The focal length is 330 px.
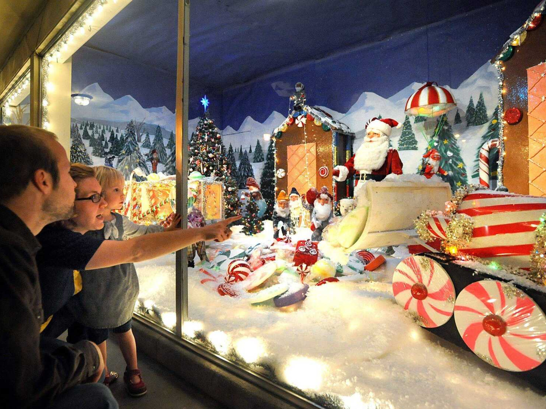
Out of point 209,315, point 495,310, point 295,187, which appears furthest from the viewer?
point 295,187

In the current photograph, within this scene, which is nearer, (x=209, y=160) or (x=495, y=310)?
(x=495, y=310)

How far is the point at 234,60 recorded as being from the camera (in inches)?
223

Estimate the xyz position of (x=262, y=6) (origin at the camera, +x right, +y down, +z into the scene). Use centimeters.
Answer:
(-12, -244, 402)

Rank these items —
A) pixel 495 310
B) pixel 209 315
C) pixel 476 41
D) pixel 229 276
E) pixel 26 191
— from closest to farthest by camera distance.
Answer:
pixel 26 191 < pixel 495 310 < pixel 209 315 < pixel 229 276 < pixel 476 41

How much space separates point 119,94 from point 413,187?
6.35 meters

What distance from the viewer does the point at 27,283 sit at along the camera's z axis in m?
0.77

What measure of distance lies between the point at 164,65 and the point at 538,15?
512cm

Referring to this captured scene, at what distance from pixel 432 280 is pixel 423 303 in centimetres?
14

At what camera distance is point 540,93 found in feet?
9.35

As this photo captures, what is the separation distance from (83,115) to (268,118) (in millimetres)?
3649

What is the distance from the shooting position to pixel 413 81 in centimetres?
527

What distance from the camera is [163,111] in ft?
22.3

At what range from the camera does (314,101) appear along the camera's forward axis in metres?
6.66

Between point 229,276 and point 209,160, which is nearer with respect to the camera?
point 229,276

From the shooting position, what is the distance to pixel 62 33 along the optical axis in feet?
11.3

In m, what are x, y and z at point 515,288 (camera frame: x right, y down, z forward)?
(0.96, 0.33, 1.27)

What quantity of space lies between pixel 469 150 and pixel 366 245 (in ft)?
11.3

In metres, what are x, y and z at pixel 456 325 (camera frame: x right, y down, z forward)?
(0.85, 0.56, 1.49)

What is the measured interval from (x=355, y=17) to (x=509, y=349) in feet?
14.3

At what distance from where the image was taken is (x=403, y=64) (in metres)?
5.34

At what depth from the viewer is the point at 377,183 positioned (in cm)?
213

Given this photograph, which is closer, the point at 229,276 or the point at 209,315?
the point at 209,315
